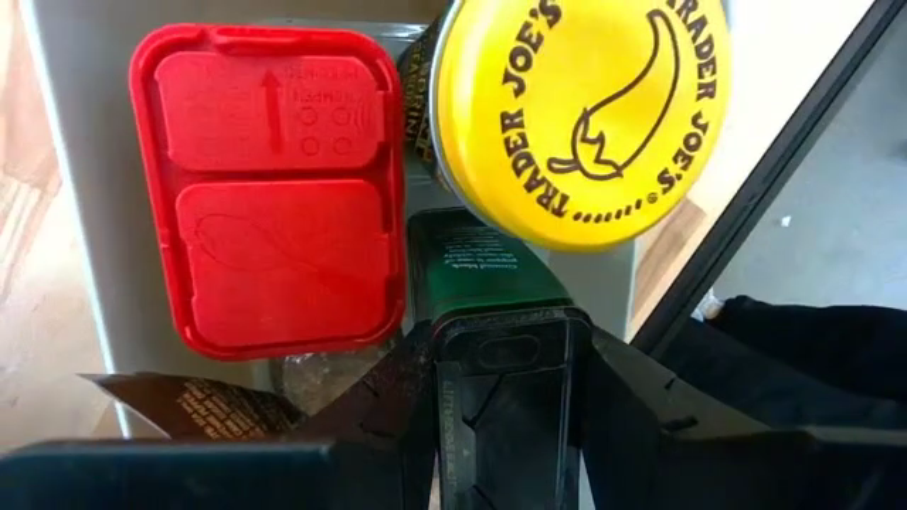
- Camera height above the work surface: 18 cm
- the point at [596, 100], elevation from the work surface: 11 cm
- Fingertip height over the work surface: 8 cm
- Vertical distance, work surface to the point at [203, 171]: 8 cm
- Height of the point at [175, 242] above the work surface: 8 cm
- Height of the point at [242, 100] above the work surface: 8 cm
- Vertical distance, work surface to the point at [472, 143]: 11 cm
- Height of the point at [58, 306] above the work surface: 0 cm
